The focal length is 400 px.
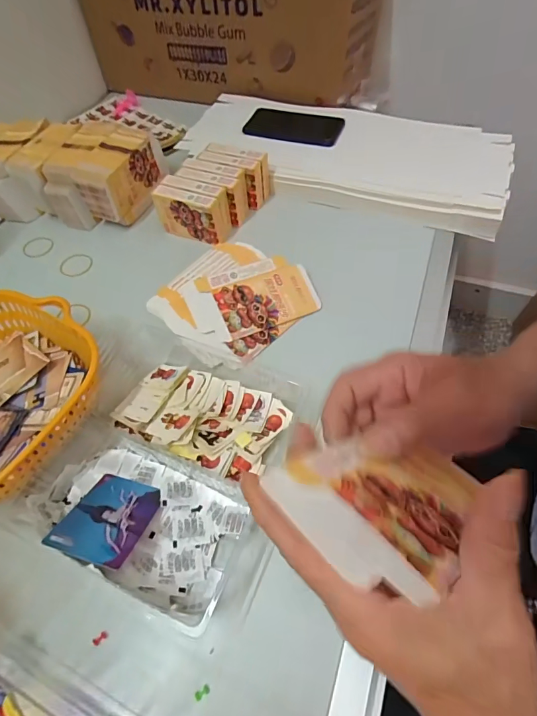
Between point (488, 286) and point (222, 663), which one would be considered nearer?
point (222, 663)

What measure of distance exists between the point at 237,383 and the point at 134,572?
0.187 m

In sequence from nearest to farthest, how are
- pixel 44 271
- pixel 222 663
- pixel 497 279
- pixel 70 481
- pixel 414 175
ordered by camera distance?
pixel 222 663
pixel 70 481
pixel 44 271
pixel 414 175
pixel 497 279

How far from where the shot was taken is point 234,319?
45.0cm

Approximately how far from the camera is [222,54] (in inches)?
28.72

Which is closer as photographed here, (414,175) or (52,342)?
(52,342)

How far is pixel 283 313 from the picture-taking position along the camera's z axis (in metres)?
0.468

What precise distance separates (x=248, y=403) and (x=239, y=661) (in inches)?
8.14

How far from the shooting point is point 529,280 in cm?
123.1

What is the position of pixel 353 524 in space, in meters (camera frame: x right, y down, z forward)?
(0.037, 0.073, 0.176)

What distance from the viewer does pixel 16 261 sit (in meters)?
0.579

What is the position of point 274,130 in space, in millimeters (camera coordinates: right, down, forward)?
(10, -391, 678)

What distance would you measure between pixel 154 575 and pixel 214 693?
90 mm

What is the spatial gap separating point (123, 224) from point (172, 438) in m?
0.380

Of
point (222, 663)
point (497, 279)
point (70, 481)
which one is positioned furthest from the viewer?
point (497, 279)

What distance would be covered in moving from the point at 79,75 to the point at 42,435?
0.891m

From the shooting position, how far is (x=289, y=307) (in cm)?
47.3

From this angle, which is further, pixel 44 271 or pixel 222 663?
pixel 44 271

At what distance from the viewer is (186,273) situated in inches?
19.95

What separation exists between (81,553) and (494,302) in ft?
4.545

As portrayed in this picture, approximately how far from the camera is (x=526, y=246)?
115.3 centimetres

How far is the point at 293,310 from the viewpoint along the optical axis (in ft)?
1.550

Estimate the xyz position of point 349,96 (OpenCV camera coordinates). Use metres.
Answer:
(0.178, -0.572, 0.862)
